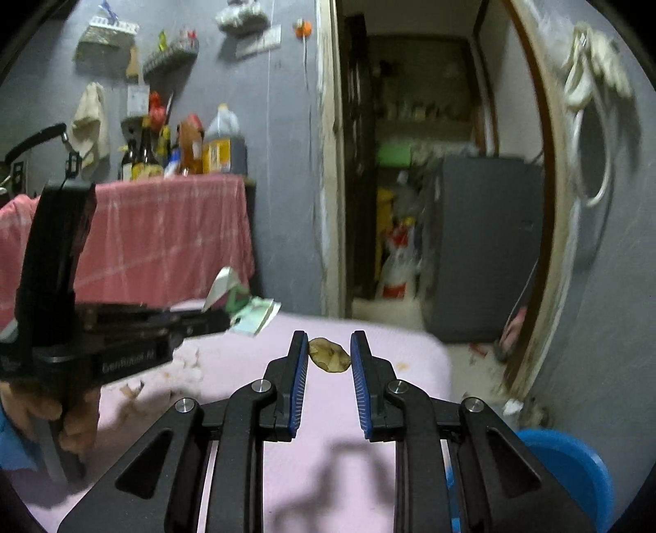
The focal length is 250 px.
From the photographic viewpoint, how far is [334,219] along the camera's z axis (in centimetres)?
68.9

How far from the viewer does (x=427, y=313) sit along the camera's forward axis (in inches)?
46.52

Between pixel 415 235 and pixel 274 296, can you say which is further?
pixel 415 235

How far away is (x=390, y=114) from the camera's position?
5.190ft

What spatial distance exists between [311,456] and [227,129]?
0.783 m

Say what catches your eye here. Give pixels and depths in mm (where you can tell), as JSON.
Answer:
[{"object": "wrapper", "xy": [250, 314], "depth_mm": 190}, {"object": "pink cloth", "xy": [410, 361], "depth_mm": 258}, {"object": "bucket", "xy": [574, 472]}]

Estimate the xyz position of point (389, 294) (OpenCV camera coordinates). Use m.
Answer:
(0.413, 0.137, 1.597)

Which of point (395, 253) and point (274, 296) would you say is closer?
point (274, 296)

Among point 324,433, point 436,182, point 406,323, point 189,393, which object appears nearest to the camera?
point 324,433

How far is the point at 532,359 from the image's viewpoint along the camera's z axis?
60.5 cm

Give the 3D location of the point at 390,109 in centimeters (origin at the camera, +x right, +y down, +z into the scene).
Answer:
(49.2, -124.3, 157.0)

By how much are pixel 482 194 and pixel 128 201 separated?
3.617 ft

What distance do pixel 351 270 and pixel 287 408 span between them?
2.581 ft

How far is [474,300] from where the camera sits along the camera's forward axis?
958mm

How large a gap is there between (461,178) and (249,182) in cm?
77.2

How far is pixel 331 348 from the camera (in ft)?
0.391

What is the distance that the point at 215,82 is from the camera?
63.6cm

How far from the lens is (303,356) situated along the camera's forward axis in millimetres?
100
